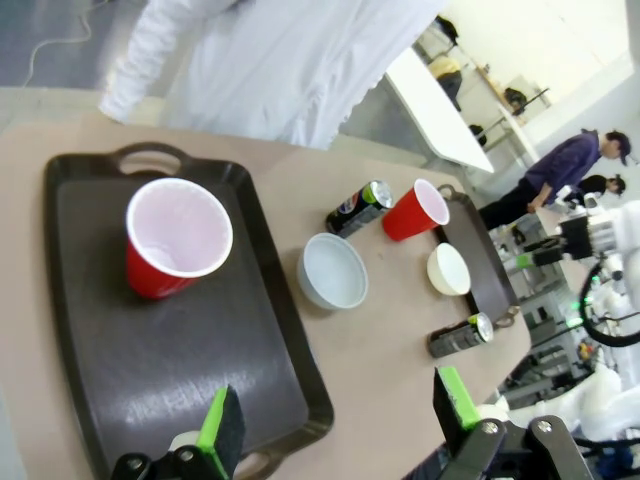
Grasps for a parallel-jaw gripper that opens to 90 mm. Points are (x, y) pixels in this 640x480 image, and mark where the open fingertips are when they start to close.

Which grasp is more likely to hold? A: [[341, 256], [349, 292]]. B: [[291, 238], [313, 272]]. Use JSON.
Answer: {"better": "B", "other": "finger_hits_object"}

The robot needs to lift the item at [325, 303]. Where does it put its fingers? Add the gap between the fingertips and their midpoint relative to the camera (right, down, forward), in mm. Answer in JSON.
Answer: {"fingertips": [[293, 234], [318, 274]], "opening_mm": 68, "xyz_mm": [-20, 13, 517]}

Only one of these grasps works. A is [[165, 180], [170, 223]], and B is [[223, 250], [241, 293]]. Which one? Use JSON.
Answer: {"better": "A", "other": "finger_hits_object"}

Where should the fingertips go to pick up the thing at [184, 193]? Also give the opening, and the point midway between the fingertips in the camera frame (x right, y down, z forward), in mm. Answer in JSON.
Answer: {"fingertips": [[103, 256], [153, 250]], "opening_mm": 49, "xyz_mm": [-168, 7, 290]}

